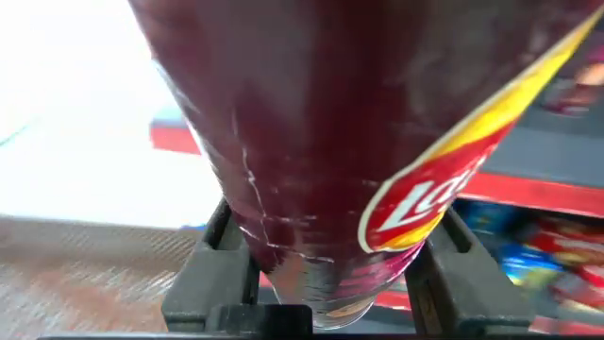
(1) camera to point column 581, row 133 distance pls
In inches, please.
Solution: ~22.3 inches.
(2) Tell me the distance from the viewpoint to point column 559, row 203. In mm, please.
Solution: ~484 millimeters.
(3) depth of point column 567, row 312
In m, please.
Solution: ~0.790 meters.
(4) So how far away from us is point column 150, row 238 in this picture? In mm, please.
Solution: ~409 millimeters.
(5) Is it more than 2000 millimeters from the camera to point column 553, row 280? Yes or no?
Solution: No.
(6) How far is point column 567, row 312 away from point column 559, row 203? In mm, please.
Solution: ~510 millimeters.
